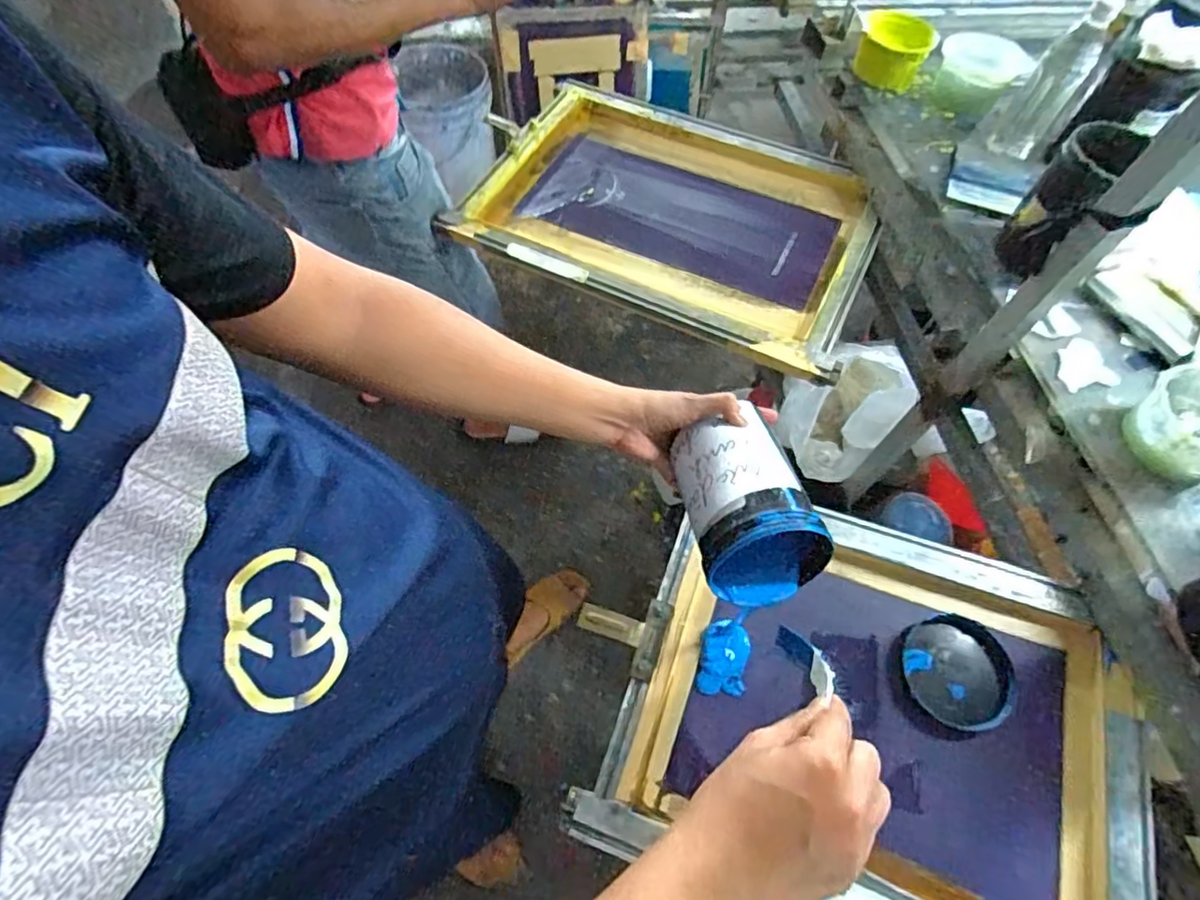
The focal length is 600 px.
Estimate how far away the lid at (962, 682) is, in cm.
64.0
